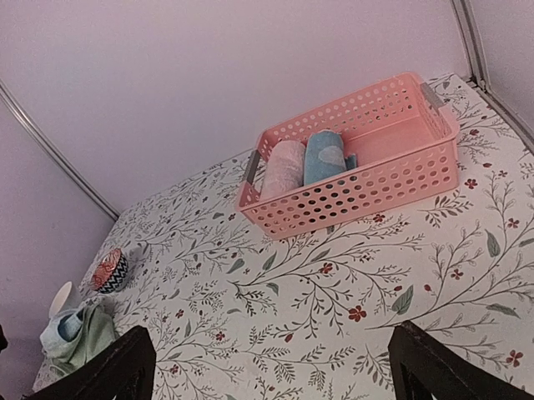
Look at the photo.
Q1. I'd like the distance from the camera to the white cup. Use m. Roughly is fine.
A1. 0.56

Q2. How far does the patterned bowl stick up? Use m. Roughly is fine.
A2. 0.06

